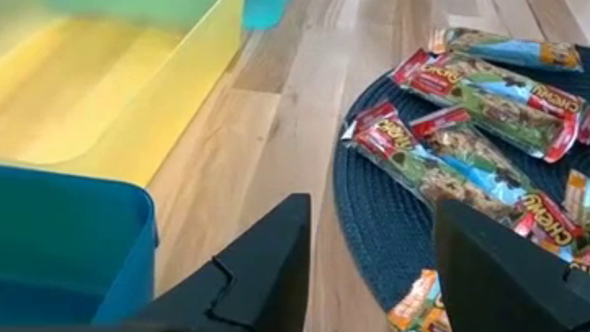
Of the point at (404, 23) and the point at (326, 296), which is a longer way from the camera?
The point at (404, 23)

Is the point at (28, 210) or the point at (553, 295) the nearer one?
The point at (553, 295)

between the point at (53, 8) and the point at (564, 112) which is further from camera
The point at (53, 8)

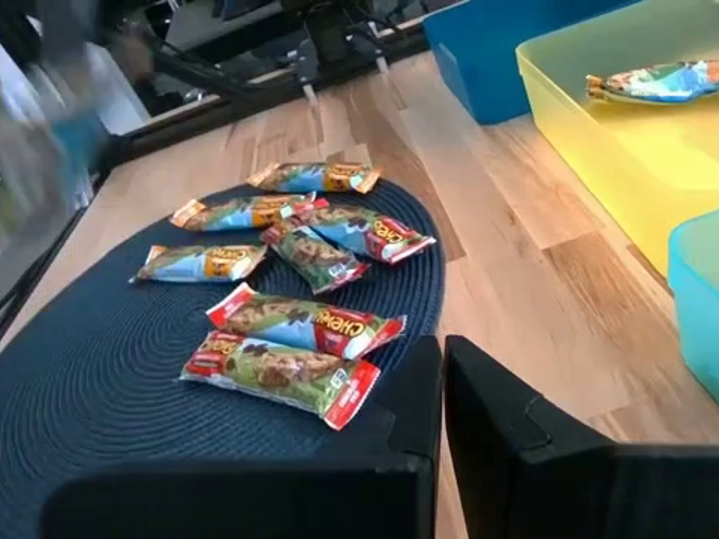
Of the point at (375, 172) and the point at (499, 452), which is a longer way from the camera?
The point at (375, 172)

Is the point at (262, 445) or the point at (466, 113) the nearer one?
The point at (262, 445)

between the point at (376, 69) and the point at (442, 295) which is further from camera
The point at (376, 69)

